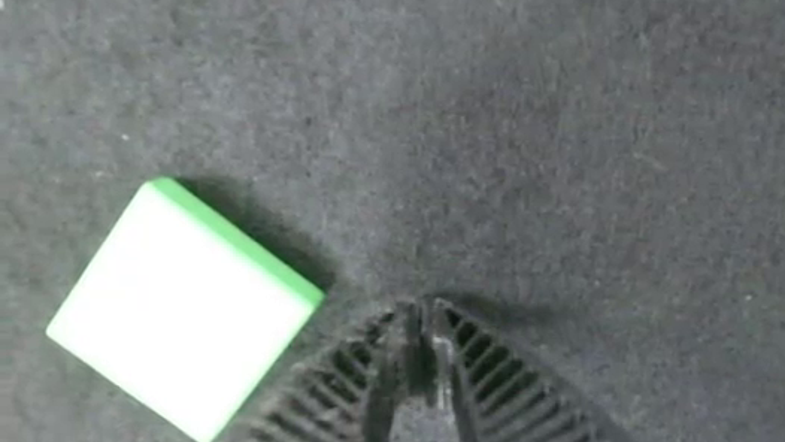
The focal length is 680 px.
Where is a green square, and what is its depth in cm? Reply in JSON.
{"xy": [184, 309], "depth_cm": 11.7}
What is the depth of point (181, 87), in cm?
11.9
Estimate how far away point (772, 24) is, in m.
0.111
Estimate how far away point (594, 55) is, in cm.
11.3
